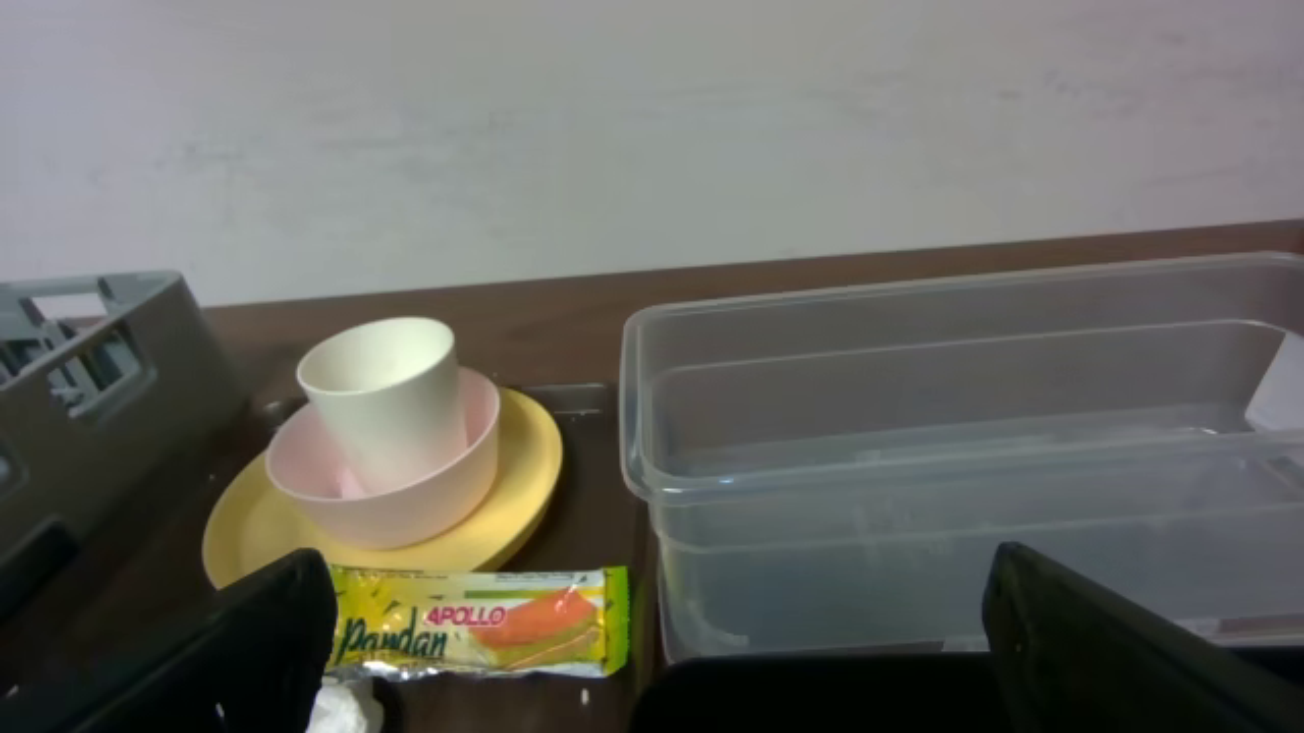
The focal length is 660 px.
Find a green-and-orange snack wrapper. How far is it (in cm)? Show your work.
Location: (422, 622)
Opposite edges: (478, 673), (479, 573)
Apparent size = √((479 − 478)² + (673 − 573)²) = 100 px
Real size ≈ 4.2 cm
Distance = focal length × real size / apparent size = 660 × 4.2 / 100 = 27.7 cm
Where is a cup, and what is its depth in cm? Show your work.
Location: (404, 426)
Opposite edges: (329, 431), (458, 367)
Apparent size = √((458 − 329)² + (431 − 367)²) = 144 px
Real size ≈ 6.6 cm
Distance = focal length × real size / apparent size = 660 × 6.6 / 144 = 30.2 cm
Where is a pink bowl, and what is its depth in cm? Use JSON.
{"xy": [388, 520], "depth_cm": 31.3}
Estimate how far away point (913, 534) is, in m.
0.22
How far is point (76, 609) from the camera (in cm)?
31.7
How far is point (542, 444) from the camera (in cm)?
38.0
